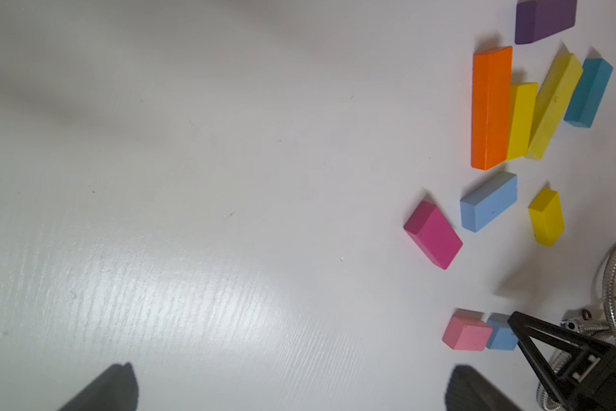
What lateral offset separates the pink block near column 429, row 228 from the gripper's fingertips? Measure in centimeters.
Close to 11.2 centimeters to the right.
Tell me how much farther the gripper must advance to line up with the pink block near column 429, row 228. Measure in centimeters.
Still 16.3 centimeters.
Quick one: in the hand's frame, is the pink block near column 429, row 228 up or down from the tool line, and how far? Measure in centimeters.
The TCP, moving up or down in gripper coordinates to center on the pink block near column 429, row 228, needs to go 5.2 centimeters down.
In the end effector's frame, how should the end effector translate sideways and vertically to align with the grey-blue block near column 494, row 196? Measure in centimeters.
The in-plane displacement from the gripper axis to the grey-blue block near column 494, row 196 amounts to 18.3 centimeters to the right and 4.3 centimeters down.
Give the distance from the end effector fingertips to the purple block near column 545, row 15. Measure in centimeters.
That's about 32.4 centimeters.
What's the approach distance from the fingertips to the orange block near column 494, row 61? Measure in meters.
Approx. 0.203 meters.
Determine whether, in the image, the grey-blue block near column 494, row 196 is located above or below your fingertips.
In the image, the grey-blue block near column 494, row 196 is above the fingertips.
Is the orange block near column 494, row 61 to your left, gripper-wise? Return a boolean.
false
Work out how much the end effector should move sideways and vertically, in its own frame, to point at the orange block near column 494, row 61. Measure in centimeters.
In the gripper's frame, pointing the fingers straight at the orange block near column 494, row 61 calls for a shift of 15.5 centimeters to the right and 6.4 centimeters up.
